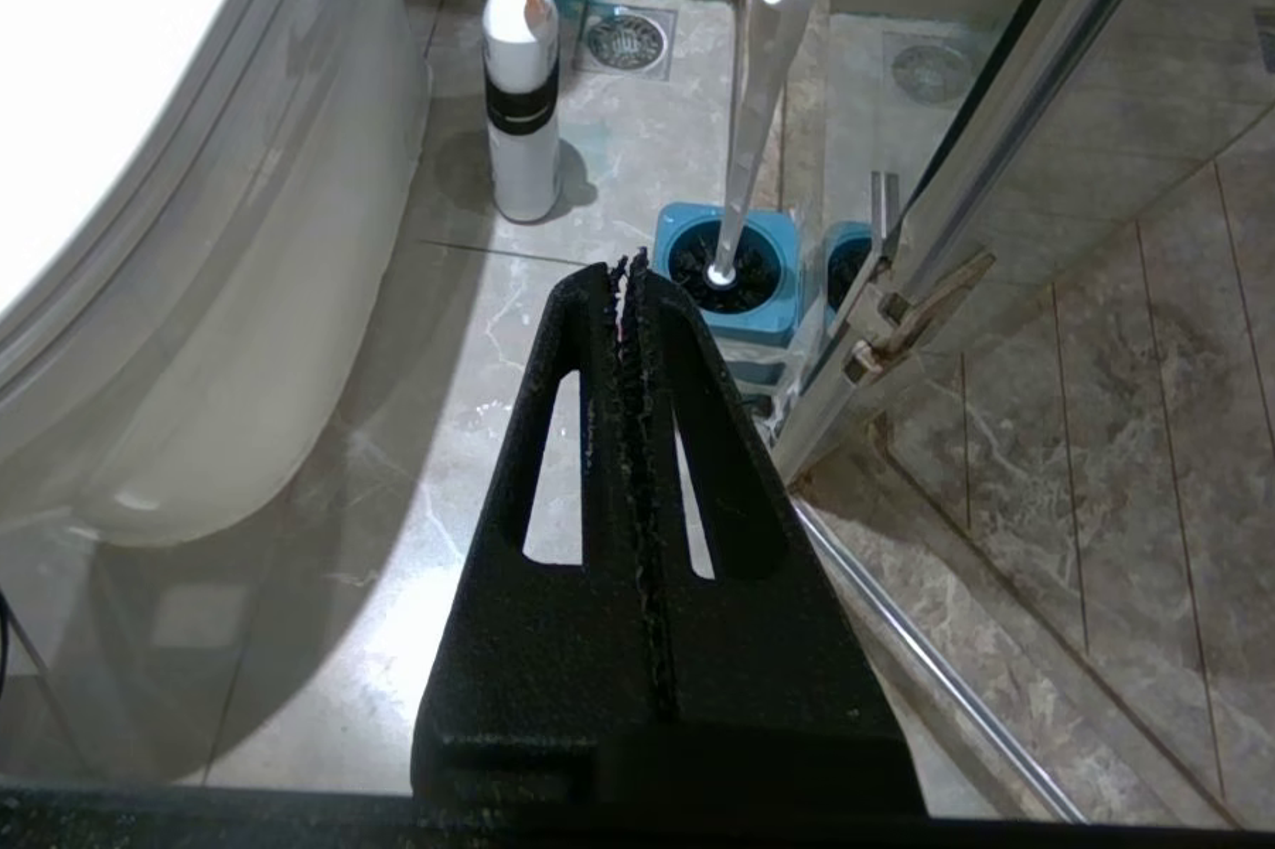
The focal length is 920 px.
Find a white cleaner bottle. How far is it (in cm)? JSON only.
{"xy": [518, 9], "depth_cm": 61.7}
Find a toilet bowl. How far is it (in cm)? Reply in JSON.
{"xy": [21, 75], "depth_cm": 38.1}
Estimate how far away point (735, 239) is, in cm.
58.5
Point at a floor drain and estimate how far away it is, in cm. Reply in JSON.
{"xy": [626, 40], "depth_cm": 91.2}
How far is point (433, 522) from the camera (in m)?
0.702
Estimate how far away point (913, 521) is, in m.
0.649
